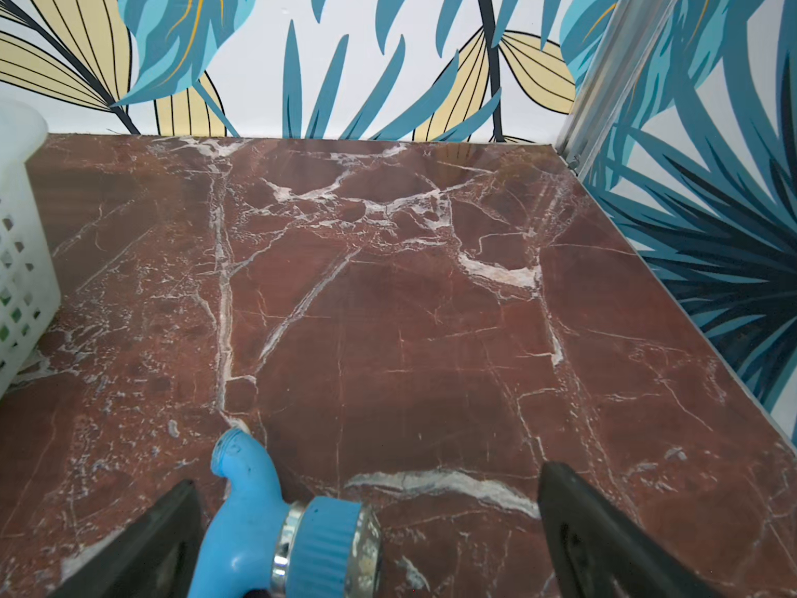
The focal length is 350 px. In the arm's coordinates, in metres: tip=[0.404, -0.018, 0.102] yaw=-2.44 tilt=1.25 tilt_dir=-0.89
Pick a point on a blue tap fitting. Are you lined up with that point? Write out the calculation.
Blue tap fitting: at (301, 551)
Going straight down, the gripper lands at: (365, 528)
Gap right in the image ~ -0.023 m
Gap up in the image ~ -0.005 m
Image right, in the arm's axes = (cos(yaw), sin(yaw)) = (cos(-2.44), sin(-2.44)) = (-0.764, -0.645)
Image up, in the arm's axes = (-sin(yaw), cos(yaw)) = (0.645, -0.764)
Move = gap right * image right + gap up * image up = -0.023 * (-0.764, -0.645) + (-0.005) * (0.645, -0.764) = (0.014, 0.019) m
New position = tip + move = (0.404, -0.018) + (0.014, 0.019) = (0.418, 0.001) m
Length of the move = sqrt(0.014**2 + 0.019**2) = 0.024 m
Lined up (within 0.02 m)? 0.024 >= 0.02, so no
